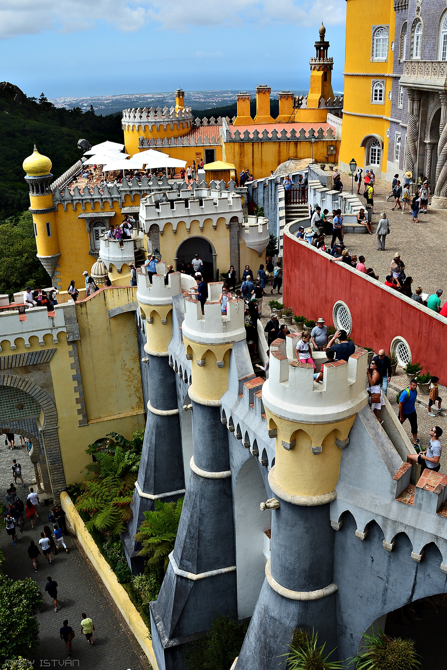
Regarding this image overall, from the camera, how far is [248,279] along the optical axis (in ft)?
67.8

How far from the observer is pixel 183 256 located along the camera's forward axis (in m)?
27.2

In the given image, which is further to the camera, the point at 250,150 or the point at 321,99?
the point at 321,99

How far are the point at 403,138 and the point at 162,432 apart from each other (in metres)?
20.3

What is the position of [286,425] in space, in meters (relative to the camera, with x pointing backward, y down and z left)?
(-10.31, 1.48, -1.03)

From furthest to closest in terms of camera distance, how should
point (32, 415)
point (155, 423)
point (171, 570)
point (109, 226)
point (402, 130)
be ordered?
point (109, 226) > point (402, 130) > point (32, 415) > point (155, 423) > point (171, 570)

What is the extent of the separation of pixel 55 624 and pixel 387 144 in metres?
27.5

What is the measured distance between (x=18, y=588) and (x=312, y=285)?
12.7m

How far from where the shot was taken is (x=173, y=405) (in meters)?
19.7

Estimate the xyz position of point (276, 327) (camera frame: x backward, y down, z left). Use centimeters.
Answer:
(-1614, -20, -135)

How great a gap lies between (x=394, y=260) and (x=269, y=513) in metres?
7.60

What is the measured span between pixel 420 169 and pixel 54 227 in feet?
68.4

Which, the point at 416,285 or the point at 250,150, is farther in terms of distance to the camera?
the point at 250,150

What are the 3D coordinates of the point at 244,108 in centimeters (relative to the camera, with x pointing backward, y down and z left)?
(-4866, -1753, -162)

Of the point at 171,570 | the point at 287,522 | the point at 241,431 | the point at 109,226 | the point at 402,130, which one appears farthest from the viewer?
the point at 109,226

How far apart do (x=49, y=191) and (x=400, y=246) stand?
22.3 metres

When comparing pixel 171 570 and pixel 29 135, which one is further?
pixel 29 135

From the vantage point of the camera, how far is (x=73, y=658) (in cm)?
1875

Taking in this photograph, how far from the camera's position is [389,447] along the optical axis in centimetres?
1032

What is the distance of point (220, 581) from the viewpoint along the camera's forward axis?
54.2 feet

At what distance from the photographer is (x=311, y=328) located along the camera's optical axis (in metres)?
18.6

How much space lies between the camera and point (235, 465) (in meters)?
15.1

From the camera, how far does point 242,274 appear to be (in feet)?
90.4
